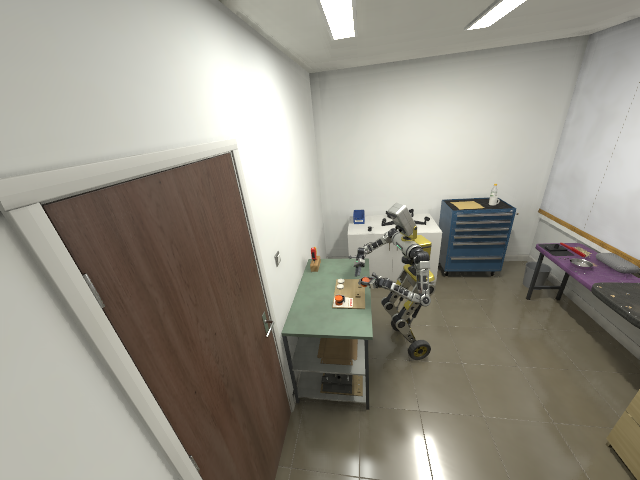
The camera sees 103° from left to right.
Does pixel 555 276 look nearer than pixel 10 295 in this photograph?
No

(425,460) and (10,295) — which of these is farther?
(425,460)

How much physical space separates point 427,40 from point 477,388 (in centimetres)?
290.0

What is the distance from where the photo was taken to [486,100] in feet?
9.446

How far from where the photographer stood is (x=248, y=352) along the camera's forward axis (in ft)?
4.329

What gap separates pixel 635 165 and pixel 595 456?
2.254 metres

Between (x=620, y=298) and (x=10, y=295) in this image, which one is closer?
(x=10, y=295)

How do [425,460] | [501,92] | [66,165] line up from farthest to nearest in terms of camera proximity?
[501,92]
[425,460]
[66,165]

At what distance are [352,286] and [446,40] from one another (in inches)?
89.02

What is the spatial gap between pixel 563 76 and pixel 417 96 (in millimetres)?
1473

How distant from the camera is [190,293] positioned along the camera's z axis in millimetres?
892

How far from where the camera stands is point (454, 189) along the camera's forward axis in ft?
10.985

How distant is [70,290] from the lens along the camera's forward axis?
20.30 inches

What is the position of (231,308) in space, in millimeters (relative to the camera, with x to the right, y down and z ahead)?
(-406, 314, 1162)

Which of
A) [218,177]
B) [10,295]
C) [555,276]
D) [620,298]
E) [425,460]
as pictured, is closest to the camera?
[10,295]

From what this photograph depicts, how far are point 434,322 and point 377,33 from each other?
8.760ft

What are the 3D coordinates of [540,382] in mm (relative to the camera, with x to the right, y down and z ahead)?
(1791, 1157, 2059)

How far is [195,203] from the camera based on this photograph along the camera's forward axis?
3.049 ft

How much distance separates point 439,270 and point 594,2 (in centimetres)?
278.6

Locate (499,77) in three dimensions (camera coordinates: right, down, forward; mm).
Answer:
(1963, -1777, 2773)

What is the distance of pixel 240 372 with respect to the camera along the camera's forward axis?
1.232 m

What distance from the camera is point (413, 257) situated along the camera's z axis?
1.859 metres

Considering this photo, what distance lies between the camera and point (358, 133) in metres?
3.223
